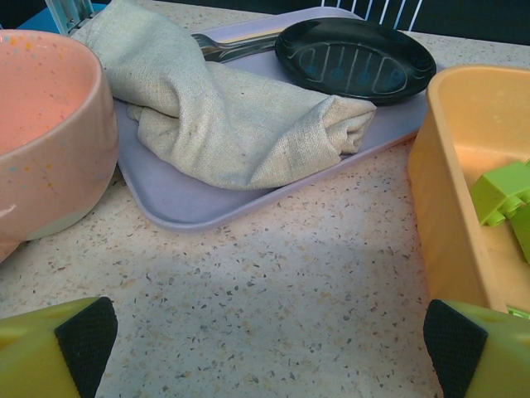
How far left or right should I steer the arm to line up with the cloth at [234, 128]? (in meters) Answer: left: 0.025 m
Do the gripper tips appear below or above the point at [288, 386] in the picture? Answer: above
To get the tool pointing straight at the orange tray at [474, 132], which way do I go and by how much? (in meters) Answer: right: 0.151 m; up: 0.009 m
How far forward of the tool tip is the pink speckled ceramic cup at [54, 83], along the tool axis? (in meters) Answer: 0.128 m
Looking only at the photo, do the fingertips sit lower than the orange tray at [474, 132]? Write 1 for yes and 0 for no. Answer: 1
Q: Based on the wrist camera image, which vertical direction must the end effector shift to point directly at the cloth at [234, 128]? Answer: up
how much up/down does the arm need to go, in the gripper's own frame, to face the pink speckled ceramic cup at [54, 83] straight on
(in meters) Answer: up: 0.048 m
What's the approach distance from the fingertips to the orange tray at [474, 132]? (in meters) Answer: 0.169 m
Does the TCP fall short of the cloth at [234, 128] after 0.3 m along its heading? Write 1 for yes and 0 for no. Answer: 0
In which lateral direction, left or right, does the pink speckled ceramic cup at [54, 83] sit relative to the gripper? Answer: left
